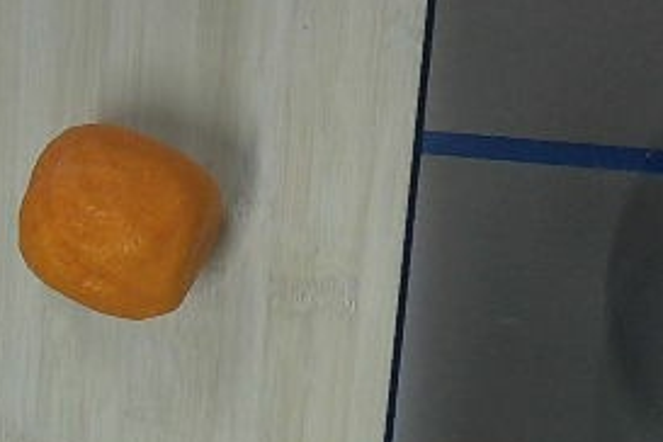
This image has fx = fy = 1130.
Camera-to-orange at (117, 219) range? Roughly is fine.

41 cm

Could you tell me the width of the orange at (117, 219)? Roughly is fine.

7 cm

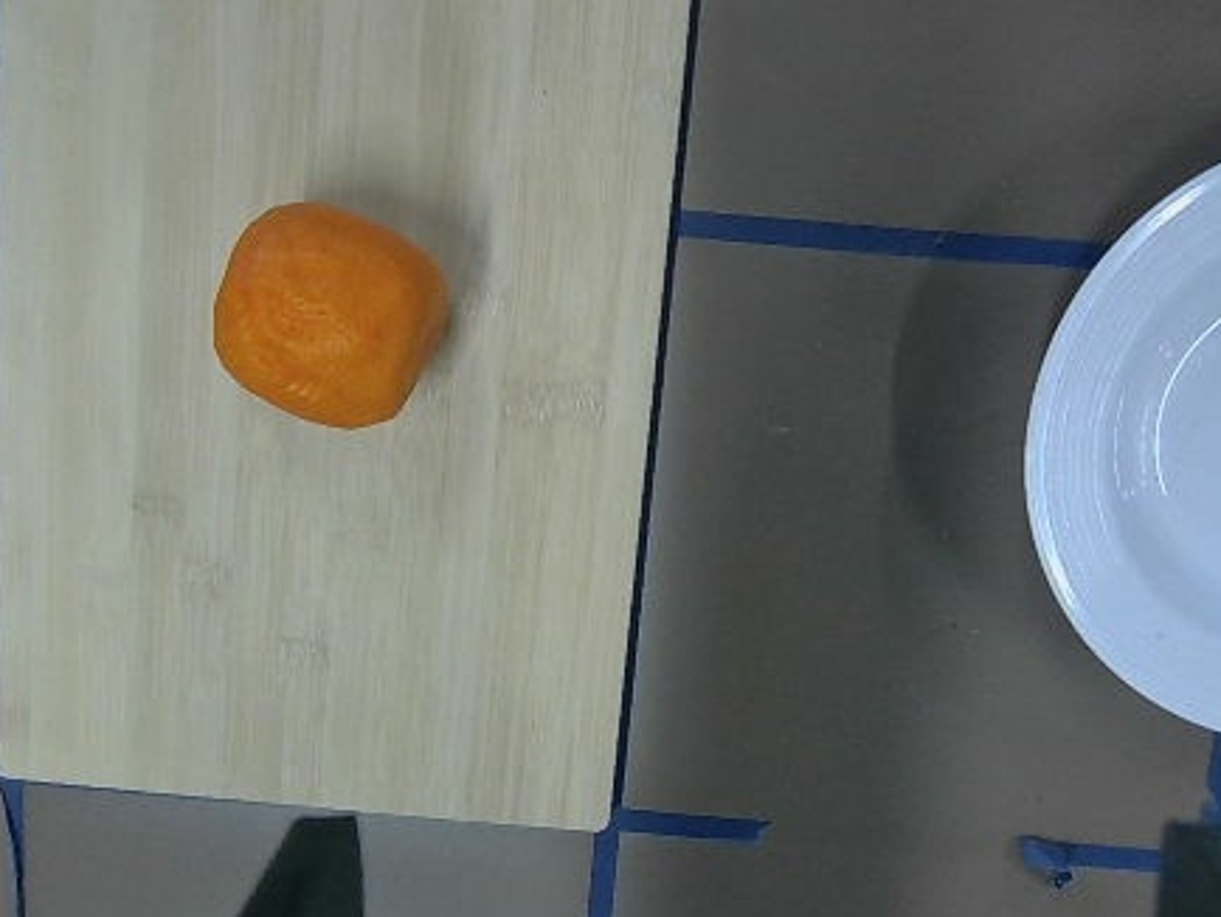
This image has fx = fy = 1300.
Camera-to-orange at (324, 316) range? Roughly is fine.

41 cm

